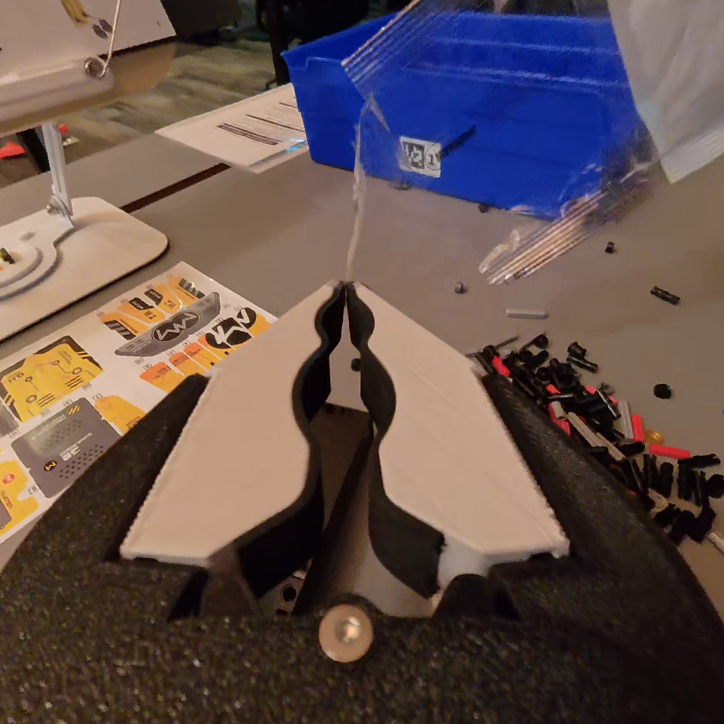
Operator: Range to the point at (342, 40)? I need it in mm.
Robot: roughly 460 millimeters
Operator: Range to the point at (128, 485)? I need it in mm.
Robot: roughly 73 millimeters
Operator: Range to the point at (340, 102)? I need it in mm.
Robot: roughly 409 millimeters
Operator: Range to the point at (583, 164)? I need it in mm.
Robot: roughly 328 millimeters
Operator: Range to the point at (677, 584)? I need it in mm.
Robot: roughly 64 millimeters
